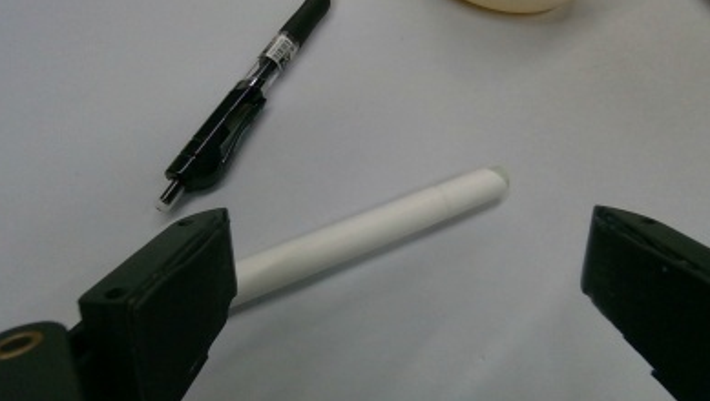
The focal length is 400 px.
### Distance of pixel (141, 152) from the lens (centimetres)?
~15.2 cm.

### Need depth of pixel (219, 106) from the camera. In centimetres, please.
~15.4 cm.

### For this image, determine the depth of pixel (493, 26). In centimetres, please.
~21.3 cm.

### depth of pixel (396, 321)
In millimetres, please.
~126 mm.

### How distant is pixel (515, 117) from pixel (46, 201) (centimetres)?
~18.8 cm.

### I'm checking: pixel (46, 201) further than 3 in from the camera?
Yep.

